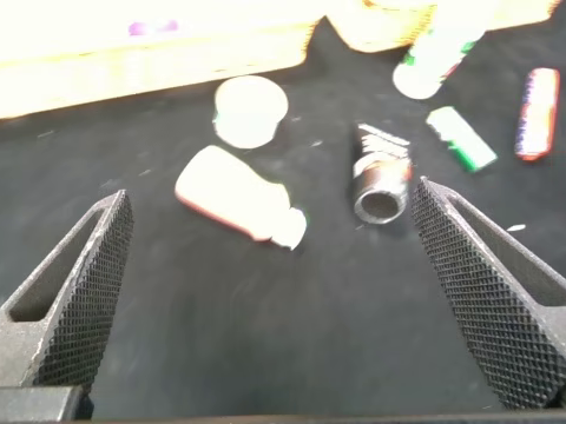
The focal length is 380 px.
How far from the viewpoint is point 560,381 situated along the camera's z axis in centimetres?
7.4

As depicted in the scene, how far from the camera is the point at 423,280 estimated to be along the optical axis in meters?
0.36

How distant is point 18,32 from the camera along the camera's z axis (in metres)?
0.36

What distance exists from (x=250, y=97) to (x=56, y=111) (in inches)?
7.35

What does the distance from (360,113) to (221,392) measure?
33.0cm

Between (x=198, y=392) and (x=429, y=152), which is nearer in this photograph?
(x=198, y=392)

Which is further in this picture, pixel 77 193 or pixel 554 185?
pixel 554 185

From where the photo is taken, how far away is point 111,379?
0.25 m

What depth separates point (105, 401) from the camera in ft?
0.80

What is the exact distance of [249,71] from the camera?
0.43 m

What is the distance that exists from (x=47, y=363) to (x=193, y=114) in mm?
344

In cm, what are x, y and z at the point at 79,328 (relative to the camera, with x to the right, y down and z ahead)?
(-4.5, 2.6, 8.0)

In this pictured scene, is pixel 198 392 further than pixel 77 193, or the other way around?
pixel 77 193

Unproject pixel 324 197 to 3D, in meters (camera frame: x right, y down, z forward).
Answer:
(0.040, -0.014, 0.379)

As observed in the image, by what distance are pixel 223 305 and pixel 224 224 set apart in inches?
2.85

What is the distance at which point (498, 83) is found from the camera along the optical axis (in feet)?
1.79

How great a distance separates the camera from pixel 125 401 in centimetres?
24.7

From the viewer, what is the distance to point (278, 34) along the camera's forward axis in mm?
405

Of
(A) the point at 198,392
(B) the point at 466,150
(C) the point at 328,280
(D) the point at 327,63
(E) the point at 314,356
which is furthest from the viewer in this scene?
(D) the point at 327,63

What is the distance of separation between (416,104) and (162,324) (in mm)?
390

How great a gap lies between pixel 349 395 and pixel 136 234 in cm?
20.9

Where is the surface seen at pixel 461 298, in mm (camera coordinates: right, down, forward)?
(45, 22, 103)

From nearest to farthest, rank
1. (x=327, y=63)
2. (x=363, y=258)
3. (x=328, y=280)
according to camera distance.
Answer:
(x=328, y=280)
(x=363, y=258)
(x=327, y=63)
